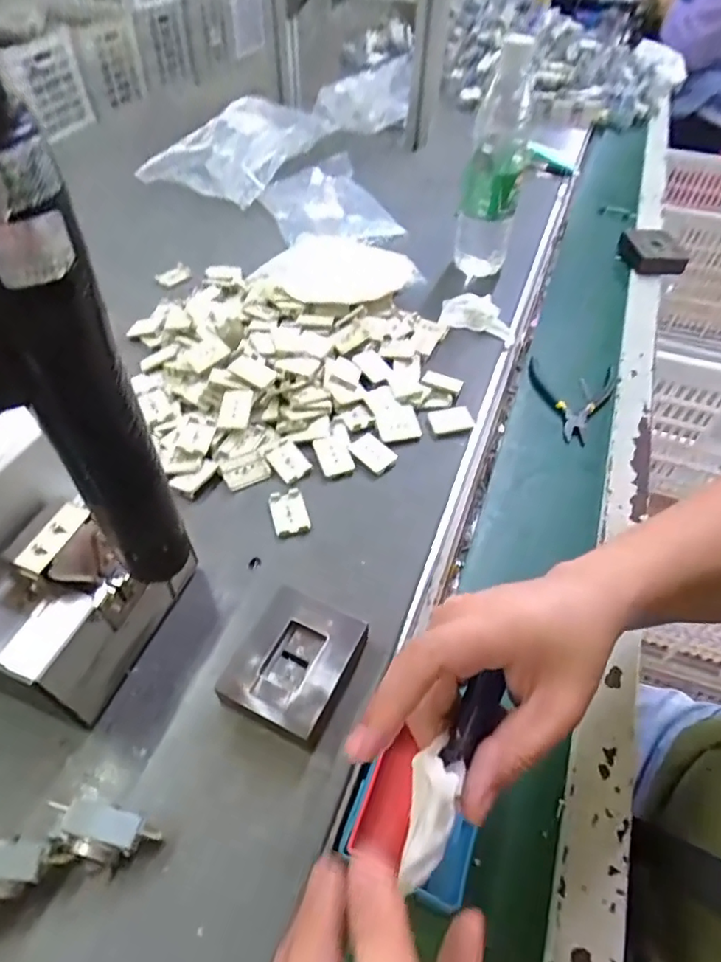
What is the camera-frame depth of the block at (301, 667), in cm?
35.4
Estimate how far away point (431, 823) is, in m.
0.20
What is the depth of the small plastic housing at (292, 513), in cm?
44.6
